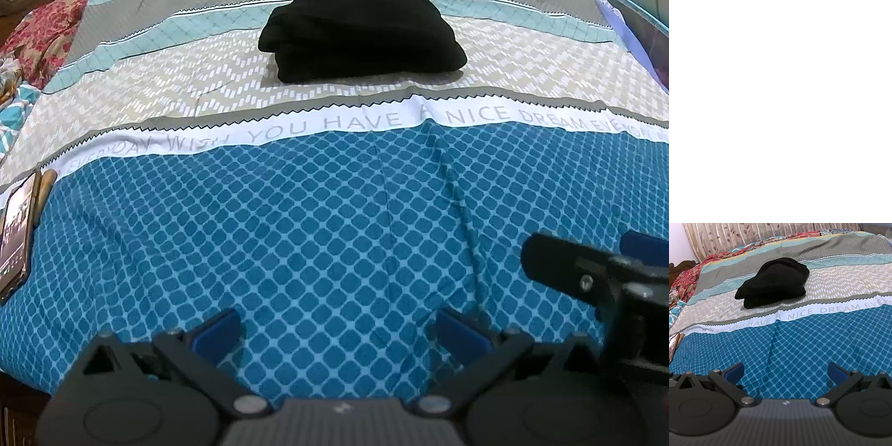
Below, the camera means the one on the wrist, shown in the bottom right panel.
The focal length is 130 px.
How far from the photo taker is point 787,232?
983mm

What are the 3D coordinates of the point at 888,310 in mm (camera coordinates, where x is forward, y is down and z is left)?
(181, -47, -212)

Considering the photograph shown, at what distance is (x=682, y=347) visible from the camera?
33.2 centimetres

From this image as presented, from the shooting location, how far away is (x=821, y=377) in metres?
0.16

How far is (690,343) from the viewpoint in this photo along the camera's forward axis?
1.104 feet

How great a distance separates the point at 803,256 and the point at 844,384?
60.4 centimetres

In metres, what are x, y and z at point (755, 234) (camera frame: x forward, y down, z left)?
(0.982, -1.012, 0.264)

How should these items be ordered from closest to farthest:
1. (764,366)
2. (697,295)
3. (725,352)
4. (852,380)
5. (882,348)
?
(852,380) → (882,348) → (764,366) → (725,352) → (697,295)

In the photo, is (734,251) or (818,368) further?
(734,251)

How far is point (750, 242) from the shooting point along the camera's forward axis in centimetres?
104.9

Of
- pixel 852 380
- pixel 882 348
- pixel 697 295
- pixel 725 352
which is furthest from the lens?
pixel 697 295

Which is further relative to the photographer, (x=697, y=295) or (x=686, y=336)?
(x=697, y=295)

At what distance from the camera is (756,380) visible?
7.46 inches

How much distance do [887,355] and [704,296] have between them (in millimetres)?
823

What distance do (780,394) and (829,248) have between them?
0.63m

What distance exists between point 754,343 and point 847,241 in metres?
0.66

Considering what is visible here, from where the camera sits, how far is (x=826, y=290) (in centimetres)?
31.0

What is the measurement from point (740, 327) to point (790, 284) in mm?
167

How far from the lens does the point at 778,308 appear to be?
1.038ft

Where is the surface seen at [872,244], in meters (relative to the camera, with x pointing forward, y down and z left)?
(0.390, -0.457, -0.461)

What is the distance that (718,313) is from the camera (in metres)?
0.40

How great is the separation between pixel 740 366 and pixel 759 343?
130 millimetres

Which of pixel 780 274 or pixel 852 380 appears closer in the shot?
pixel 852 380
